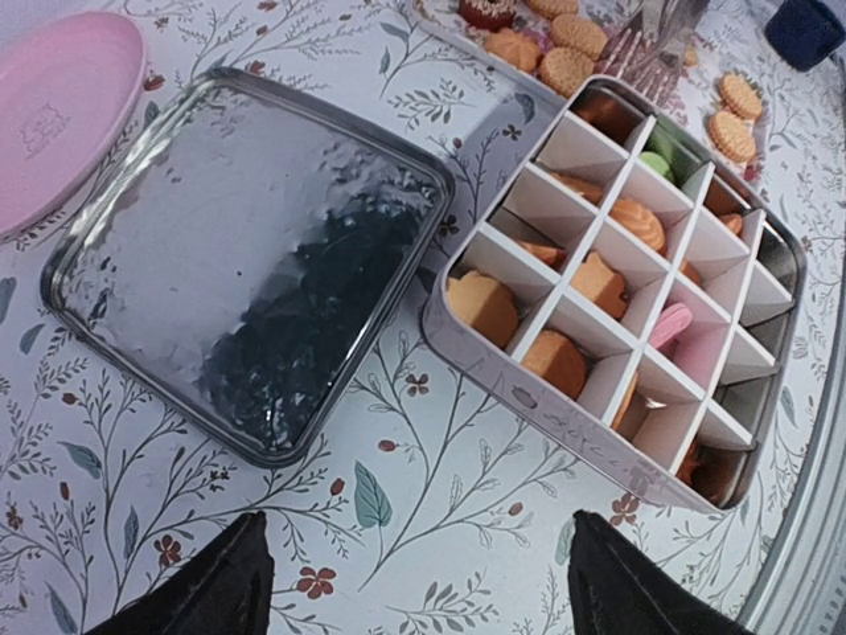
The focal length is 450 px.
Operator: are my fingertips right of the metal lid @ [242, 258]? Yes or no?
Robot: Yes
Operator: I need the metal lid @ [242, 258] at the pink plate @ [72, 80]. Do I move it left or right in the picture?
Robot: left
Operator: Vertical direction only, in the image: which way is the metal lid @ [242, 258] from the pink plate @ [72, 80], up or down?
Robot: down
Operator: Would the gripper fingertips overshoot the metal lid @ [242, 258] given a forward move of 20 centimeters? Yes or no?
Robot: Yes
